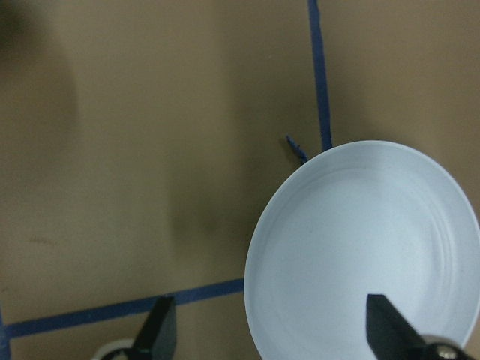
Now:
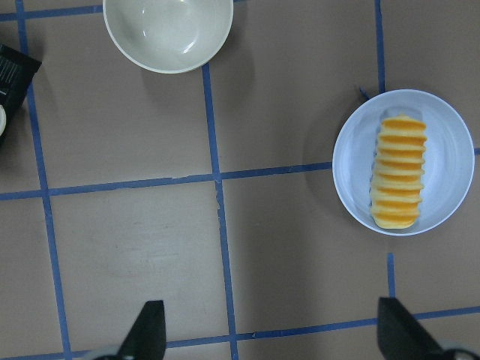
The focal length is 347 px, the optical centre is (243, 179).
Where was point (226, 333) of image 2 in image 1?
out of view
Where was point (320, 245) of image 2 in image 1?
out of view
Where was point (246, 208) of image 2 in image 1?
out of view
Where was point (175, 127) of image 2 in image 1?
out of view
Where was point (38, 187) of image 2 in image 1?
out of view
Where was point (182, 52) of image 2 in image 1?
out of view
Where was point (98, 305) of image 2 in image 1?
out of view
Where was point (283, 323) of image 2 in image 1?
out of view
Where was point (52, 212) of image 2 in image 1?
out of view
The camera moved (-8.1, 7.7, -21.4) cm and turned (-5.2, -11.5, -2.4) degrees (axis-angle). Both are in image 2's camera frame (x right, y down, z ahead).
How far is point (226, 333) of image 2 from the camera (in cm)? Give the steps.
Match in image 1: out of view, so can't triangulate
Depth by eye ≈ 51.1 cm
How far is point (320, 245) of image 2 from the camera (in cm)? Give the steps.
Match in image 1: out of view, so can't triangulate
Depth by eye ≈ 50.5 cm
